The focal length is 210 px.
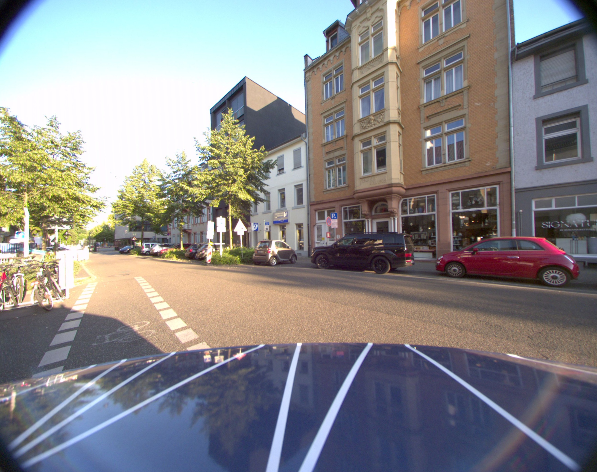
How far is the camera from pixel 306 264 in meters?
14.2

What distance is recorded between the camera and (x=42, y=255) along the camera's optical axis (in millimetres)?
13233

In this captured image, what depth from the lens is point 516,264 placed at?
21.5 ft

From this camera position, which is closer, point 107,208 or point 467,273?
point 467,273

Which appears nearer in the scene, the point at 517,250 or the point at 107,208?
the point at 517,250

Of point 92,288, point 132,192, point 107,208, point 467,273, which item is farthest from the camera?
point 132,192

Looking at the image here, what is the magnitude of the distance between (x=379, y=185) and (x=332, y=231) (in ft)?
17.4

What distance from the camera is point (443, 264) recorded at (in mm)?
7943

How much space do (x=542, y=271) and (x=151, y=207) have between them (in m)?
39.3

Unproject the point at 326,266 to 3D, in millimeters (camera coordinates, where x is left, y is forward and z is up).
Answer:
(-1310, 10345, -1380)

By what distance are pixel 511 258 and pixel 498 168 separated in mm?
5572

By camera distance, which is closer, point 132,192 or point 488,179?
point 488,179

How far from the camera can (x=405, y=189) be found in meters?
12.3

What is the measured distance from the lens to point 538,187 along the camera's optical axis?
8.98 metres

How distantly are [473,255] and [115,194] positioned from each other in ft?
130

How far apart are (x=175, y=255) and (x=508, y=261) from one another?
23590 mm

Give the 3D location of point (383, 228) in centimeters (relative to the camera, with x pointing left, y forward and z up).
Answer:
(-742, 1855, 85)

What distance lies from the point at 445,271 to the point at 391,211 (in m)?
5.17

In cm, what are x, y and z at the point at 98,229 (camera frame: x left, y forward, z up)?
(7538, 7850, 327)

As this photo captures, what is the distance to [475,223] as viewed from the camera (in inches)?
794

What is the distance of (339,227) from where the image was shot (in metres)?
15.6

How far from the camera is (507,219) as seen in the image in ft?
31.7

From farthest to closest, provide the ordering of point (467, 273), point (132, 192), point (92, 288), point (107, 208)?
point (132, 192) → point (107, 208) → point (92, 288) → point (467, 273)
